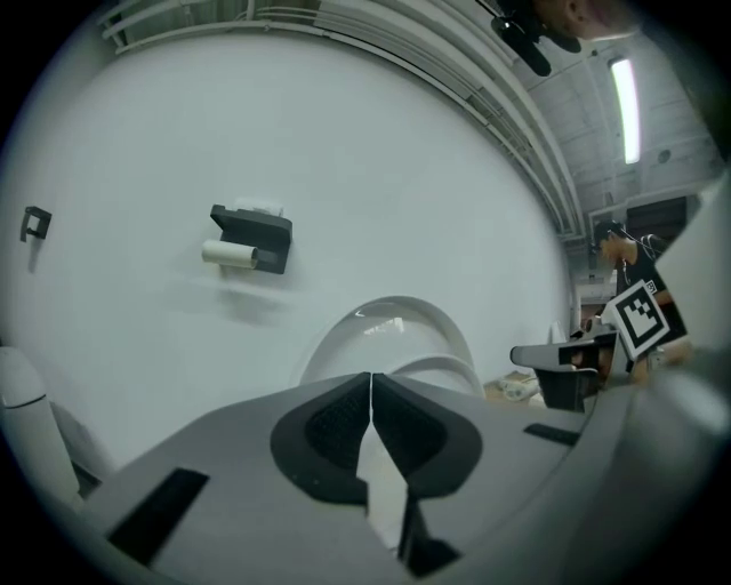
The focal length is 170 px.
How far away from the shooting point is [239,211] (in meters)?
0.266

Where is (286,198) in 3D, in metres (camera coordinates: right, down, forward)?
(-0.207, -0.237, 0.382)

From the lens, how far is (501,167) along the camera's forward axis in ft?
3.361

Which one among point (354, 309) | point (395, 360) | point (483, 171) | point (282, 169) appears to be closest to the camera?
point (354, 309)

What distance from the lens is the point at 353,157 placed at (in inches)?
18.34

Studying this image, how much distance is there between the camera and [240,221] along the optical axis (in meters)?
0.275

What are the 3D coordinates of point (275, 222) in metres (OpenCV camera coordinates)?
(-0.177, -0.133, 0.295)

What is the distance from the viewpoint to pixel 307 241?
401 millimetres

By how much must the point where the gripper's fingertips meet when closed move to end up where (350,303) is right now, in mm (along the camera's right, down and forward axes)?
(-53, -23, 324)

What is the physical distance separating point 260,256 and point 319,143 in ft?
1.355

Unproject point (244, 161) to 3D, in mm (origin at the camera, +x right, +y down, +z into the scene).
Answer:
(-328, -347, 336)

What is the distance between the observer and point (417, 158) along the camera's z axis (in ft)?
1.913

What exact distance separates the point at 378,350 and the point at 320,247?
289 millimetres

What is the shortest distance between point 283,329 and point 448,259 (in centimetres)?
57.5

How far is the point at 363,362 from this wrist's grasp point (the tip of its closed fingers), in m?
0.136

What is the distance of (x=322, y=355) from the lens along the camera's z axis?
204 mm

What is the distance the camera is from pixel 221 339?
0.307 meters

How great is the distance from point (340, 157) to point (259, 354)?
0.591 m

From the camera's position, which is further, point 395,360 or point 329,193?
point 329,193

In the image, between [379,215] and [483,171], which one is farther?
[483,171]

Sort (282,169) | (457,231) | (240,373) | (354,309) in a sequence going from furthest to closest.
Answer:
(457,231) > (282,169) > (240,373) > (354,309)

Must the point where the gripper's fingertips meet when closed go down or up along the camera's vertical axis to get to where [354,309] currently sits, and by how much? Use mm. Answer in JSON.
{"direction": "up", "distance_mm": 31}

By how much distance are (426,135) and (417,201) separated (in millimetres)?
452

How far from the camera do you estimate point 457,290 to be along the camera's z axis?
60.4cm

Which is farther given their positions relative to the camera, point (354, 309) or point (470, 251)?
point (470, 251)

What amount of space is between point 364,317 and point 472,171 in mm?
1053

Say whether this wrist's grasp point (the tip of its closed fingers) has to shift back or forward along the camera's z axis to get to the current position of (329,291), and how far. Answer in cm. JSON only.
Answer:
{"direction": "forward", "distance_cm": 30.5}
